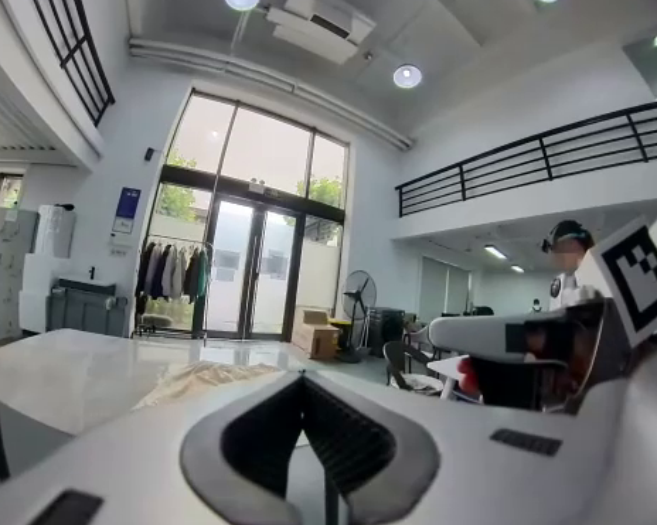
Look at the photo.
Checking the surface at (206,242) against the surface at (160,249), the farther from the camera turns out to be the surface at (206,242).
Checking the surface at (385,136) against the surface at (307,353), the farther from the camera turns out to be the surface at (385,136).
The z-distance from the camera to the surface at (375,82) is 3.94 meters.
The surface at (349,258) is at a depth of 4.03 meters.
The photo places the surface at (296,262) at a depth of 3.78 meters.
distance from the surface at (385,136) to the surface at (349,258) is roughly 2.96 meters
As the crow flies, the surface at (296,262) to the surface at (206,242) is 1.58 meters.
